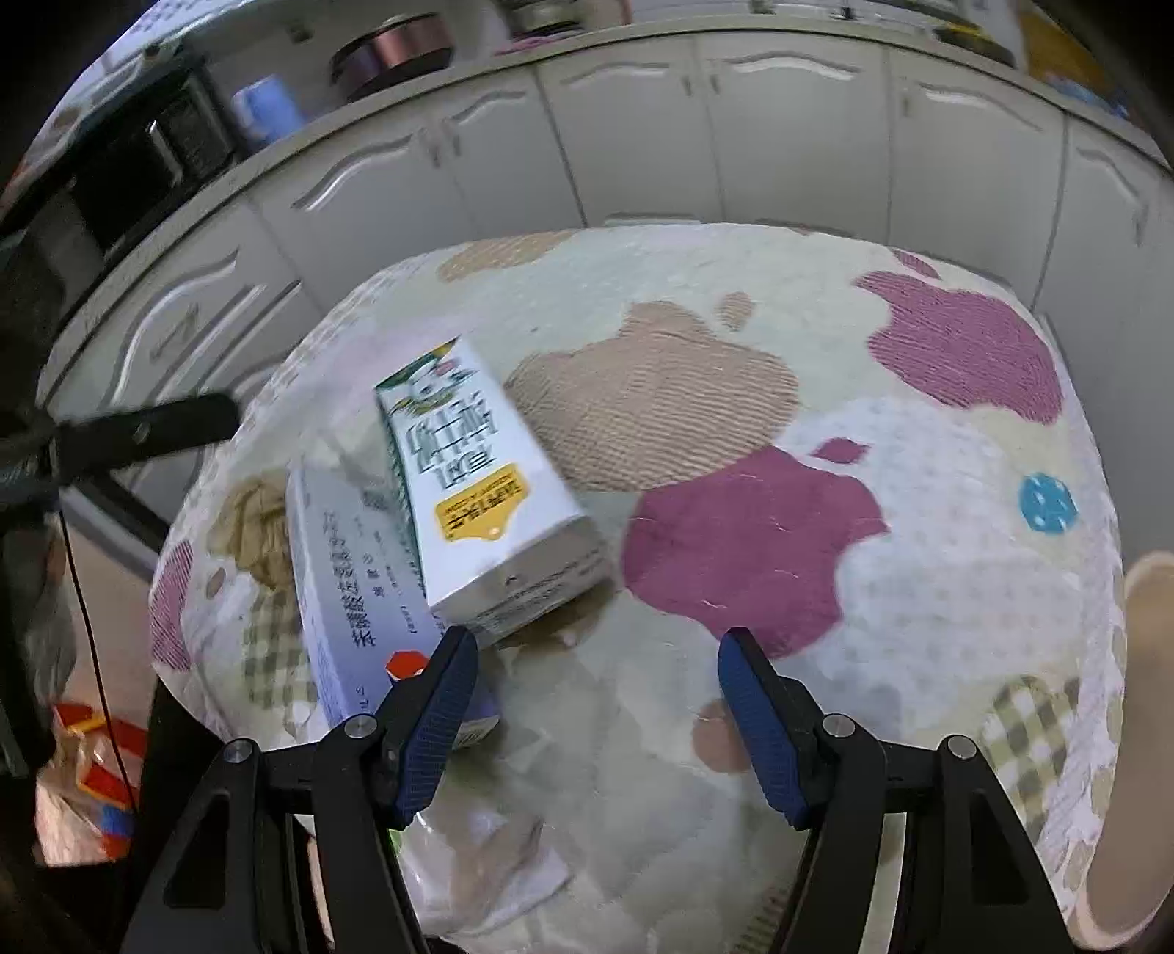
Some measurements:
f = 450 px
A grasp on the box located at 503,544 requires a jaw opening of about 4.4 cm.
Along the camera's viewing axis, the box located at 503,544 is 10.8 cm out.
